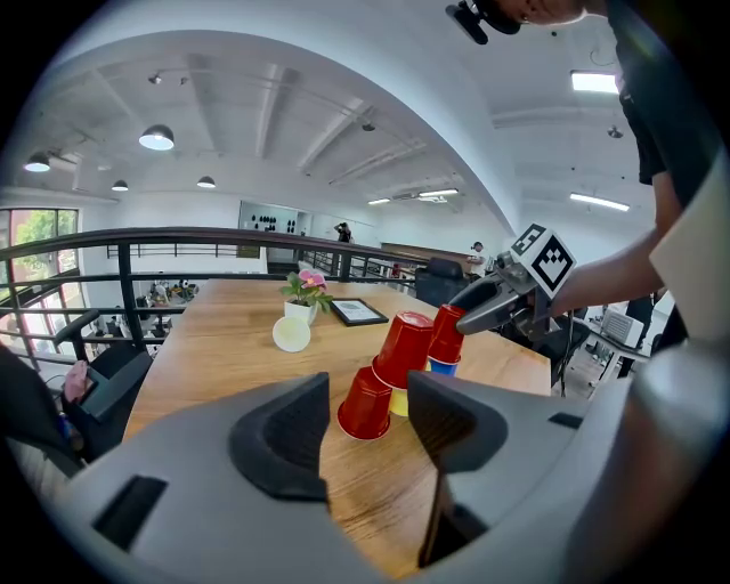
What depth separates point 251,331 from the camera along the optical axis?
0.350 metres

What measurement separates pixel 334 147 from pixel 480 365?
4883mm

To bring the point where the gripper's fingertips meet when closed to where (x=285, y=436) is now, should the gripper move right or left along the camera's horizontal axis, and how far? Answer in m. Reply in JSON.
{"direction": "left", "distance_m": 0.039}

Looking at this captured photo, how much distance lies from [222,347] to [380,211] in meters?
6.206

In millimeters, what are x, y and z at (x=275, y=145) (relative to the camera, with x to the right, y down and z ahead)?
(-2265, -3692, 3322)

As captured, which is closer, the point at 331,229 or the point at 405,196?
the point at 405,196

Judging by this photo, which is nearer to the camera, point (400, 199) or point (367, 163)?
point (367, 163)

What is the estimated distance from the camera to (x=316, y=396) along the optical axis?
76mm

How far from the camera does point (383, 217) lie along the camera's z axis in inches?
225.44

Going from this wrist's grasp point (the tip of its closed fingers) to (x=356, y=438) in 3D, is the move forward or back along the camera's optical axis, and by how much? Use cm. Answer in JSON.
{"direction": "forward", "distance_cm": 6.6}

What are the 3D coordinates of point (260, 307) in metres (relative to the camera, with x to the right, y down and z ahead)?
(-0.315, 0.053, 0.475)

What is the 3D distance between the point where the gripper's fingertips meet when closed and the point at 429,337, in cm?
9.6

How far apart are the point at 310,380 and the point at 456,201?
18.738 ft

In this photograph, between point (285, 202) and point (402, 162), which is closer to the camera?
point (402, 162)

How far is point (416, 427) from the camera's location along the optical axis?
0.255 feet

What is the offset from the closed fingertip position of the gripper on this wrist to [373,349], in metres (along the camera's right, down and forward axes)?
(0.013, 0.086, 0.278)

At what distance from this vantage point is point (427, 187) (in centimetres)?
426.3

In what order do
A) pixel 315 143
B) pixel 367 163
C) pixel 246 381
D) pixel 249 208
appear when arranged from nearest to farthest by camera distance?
pixel 246 381 → pixel 315 143 → pixel 367 163 → pixel 249 208

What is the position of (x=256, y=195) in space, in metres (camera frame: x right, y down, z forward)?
(-3.281, -2.866, 4.328)

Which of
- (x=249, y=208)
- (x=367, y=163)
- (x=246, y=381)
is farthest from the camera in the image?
(x=249, y=208)

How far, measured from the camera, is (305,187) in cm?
496.7

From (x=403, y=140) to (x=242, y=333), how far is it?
12.971ft

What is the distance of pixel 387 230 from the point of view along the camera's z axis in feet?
18.908

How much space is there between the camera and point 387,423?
0.198 metres

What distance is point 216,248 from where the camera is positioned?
13.382 feet

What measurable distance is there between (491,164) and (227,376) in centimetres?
318.7

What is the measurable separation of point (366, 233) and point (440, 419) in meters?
6.077
